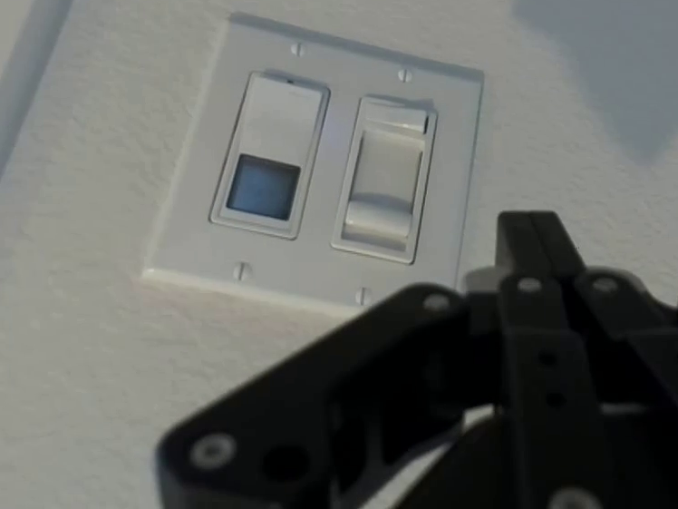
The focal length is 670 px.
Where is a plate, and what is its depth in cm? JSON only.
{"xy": [333, 155], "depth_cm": 26.7}
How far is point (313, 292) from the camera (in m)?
0.246
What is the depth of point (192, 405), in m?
0.229
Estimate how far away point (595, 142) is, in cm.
30.1
